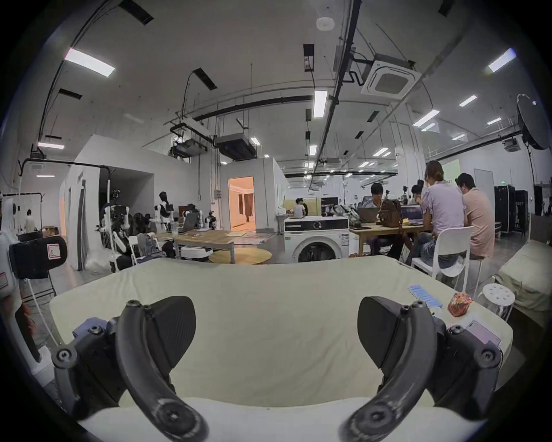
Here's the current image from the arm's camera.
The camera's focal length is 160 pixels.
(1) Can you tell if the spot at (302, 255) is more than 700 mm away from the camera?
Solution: Yes.
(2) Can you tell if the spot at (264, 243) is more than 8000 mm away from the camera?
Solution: No.
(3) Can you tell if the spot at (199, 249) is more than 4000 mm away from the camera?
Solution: No.
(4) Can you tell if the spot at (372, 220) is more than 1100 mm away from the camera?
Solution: Yes.
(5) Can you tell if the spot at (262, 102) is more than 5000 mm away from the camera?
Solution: No.
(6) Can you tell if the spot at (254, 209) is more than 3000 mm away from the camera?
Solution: Yes.
